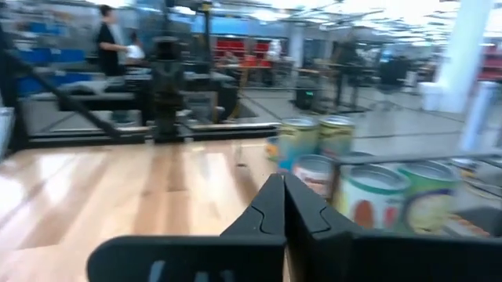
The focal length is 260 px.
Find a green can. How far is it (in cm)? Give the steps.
Location: (337, 124)
Edge pixels: (319, 135), (353, 137)
Span in the image = sqrt((353 - 319)**2 + (137 - 135)**2) = 34 px
True span ~ 5.9 cm
Depth = focal length * true span / span in the image = 260 * 5.9 / 34 = 45.1 cm
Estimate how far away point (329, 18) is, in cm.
438.9
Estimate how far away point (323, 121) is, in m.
0.450
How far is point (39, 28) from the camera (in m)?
3.262
